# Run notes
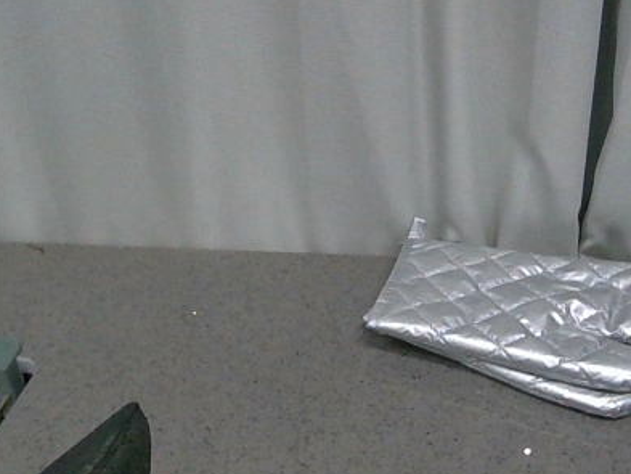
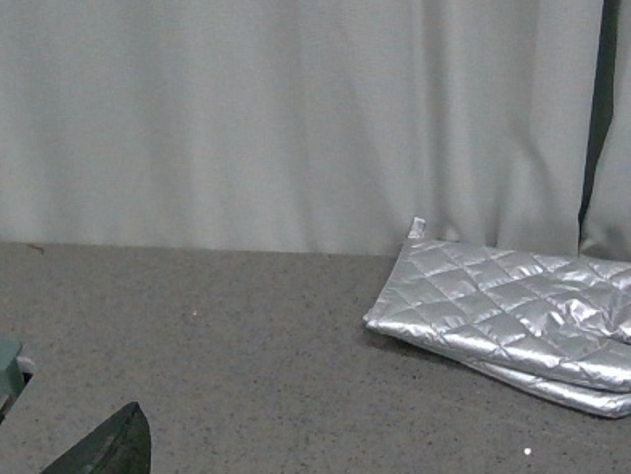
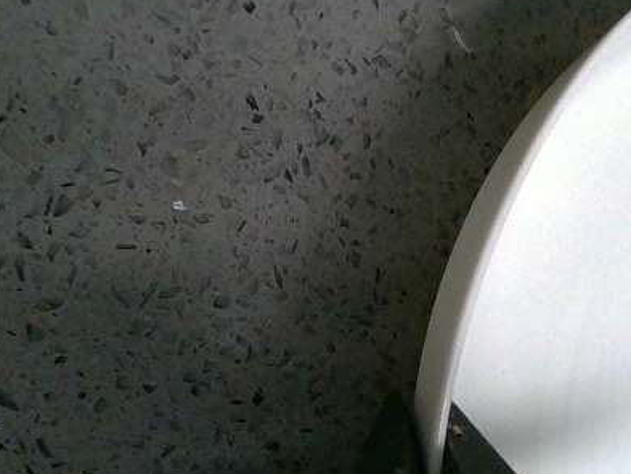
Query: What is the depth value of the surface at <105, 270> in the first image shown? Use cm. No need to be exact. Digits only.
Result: 63
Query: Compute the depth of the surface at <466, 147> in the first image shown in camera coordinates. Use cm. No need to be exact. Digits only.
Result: 59
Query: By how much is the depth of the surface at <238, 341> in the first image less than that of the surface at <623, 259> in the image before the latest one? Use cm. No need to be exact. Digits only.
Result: 9
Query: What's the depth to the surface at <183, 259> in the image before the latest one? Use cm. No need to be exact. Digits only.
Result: 65
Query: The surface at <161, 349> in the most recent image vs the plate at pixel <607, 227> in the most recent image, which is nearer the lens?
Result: surface at <161, 349> in the most recent image
